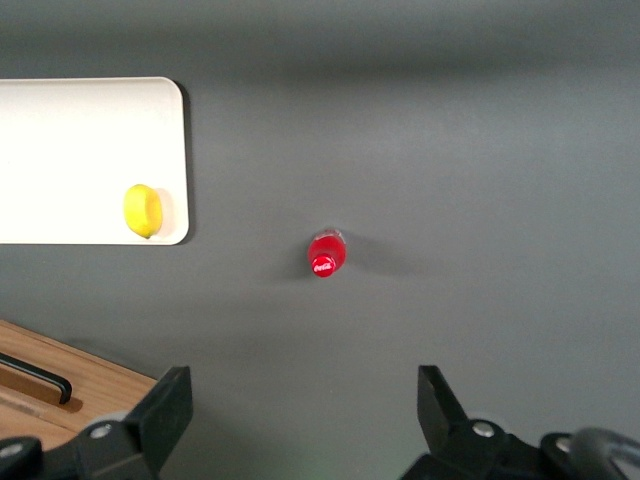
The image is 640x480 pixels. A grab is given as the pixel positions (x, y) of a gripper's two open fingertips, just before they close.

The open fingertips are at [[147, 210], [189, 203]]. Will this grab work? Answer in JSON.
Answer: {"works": false, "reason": "finger_hits_object"}

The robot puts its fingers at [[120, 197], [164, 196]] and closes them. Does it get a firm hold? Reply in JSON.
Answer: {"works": true}

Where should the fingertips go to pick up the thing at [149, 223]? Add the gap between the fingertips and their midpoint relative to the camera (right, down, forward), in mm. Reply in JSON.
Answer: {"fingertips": [[119, 206], [170, 216]], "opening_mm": 83, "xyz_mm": [-287, -47, 614]}

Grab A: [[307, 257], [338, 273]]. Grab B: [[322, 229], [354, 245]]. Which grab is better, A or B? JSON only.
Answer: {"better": "A", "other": "misses"}

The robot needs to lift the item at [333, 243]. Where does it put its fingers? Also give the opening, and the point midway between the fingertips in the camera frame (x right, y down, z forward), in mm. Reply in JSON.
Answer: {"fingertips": [[304, 254], [344, 261]], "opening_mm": 54, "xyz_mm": [0, 23, 517]}

